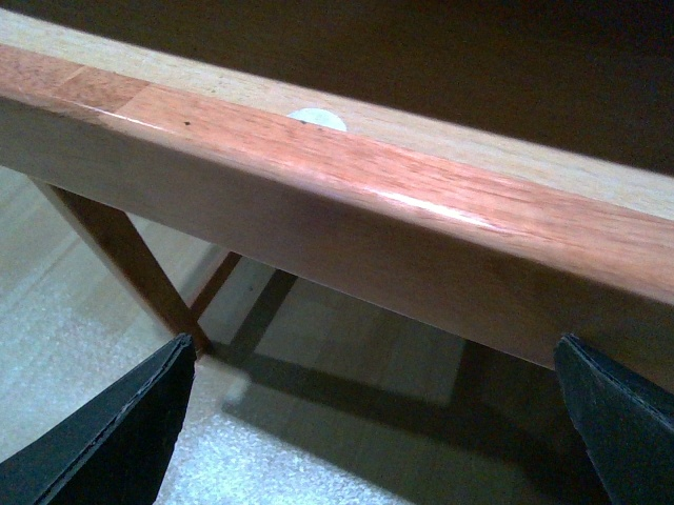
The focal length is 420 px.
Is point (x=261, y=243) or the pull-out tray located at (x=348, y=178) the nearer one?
pull-out tray located at (x=348, y=178)
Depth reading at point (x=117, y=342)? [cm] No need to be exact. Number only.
82
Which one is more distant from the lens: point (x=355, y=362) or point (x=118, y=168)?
point (x=355, y=362)
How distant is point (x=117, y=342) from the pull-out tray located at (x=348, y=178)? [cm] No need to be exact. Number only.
87
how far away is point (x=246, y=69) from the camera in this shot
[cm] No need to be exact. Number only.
16
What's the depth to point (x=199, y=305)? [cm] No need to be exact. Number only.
75
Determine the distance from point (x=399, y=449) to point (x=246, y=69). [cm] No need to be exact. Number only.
68
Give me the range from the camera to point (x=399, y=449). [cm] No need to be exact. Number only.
70
